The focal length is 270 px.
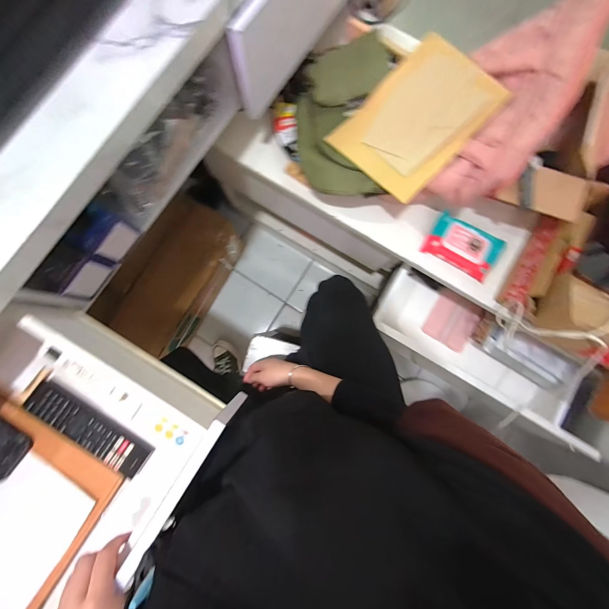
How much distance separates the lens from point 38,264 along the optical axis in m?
0.312

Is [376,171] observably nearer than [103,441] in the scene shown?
No

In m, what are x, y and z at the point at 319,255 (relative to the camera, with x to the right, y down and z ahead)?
(0.056, -0.187, 1.021)

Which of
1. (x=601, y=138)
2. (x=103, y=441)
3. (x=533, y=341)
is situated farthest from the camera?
(x=533, y=341)

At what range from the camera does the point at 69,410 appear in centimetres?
39.5

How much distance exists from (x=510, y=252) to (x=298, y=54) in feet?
1.932

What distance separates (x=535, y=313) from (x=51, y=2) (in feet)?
2.535

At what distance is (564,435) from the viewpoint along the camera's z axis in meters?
0.599

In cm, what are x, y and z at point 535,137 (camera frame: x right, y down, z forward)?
(37.9, -27.3, 44.1)

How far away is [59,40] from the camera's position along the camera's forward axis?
11.21 inches

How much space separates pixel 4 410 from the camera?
39.3 centimetres

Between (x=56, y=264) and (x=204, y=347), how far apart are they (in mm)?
767

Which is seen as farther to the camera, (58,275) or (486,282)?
(486,282)

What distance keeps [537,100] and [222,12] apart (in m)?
0.493

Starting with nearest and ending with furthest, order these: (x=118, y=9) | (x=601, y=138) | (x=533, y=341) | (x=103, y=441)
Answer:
(x=118, y=9) → (x=103, y=441) → (x=601, y=138) → (x=533, y=341)

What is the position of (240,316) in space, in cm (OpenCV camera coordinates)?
(-26.2, 4.9, 109.7)

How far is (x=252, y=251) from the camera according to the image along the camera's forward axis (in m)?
1.152

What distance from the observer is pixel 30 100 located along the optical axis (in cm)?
29.4

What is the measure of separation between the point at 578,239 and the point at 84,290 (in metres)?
0.853

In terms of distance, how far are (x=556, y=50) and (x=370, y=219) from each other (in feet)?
1.238

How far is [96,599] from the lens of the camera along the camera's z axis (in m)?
0.265

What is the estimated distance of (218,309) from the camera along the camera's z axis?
107.3 cm

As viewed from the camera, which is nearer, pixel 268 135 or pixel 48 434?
pixel 48 434
